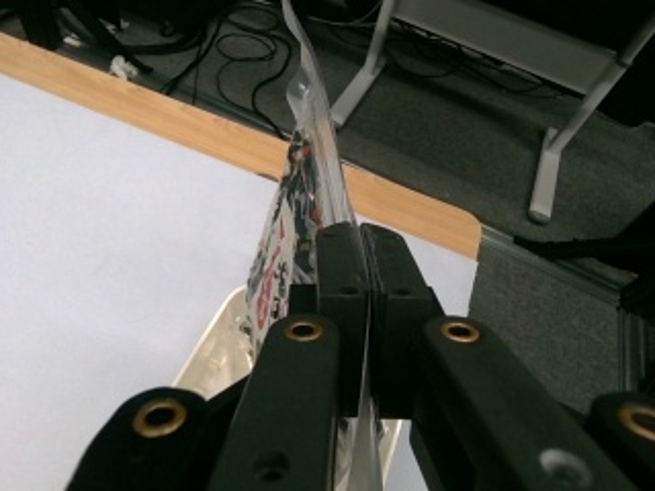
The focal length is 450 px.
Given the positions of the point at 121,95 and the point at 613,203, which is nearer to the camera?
the point at 121,95

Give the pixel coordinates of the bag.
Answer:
[287,240]

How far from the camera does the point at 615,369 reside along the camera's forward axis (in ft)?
3.876

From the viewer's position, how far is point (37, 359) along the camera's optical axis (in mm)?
340

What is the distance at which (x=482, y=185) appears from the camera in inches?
58.89

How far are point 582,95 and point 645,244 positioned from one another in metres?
0.616

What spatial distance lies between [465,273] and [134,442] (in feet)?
1.432

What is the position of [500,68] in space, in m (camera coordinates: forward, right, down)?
(1.922, 0.742, -0.762)

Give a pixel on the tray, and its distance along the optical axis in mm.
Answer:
(215, 352), 346 mm

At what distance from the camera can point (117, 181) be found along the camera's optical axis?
446mm

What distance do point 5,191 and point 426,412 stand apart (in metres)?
0.480

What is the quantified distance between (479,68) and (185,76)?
121.1 centimetres

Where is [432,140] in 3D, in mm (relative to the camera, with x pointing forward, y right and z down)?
(1580, 371, -373)

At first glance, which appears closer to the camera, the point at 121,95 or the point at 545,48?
the point at 121,95

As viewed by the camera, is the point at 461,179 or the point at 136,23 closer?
the point at 461,179

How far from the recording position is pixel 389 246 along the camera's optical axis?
103 mm

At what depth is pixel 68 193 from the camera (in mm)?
428

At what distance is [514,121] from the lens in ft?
5.657

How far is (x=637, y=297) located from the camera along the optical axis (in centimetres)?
125.8
